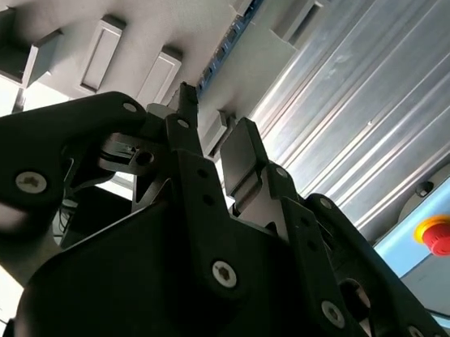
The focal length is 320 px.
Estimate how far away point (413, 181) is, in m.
0.315
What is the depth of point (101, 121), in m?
0.099
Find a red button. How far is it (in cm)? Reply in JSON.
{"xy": [436, 236], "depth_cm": 28.0}
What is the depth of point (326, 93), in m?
0.268
